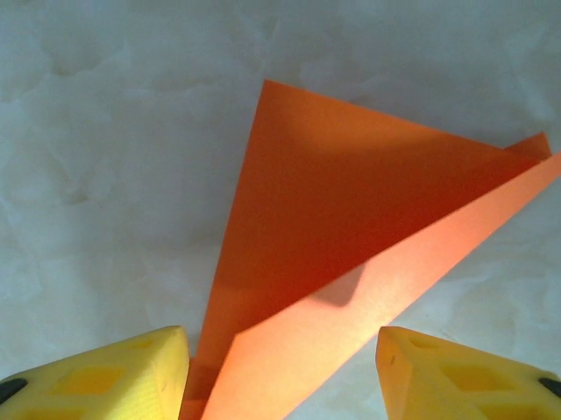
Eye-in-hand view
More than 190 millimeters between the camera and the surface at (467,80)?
No.

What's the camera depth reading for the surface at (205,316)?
Roughly 121 millimeters.

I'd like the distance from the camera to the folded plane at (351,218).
Roughly 106 millimeters.

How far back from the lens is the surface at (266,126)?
Roughly 108 millimeters.

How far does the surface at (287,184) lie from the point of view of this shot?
Roughly 109 millimeters.

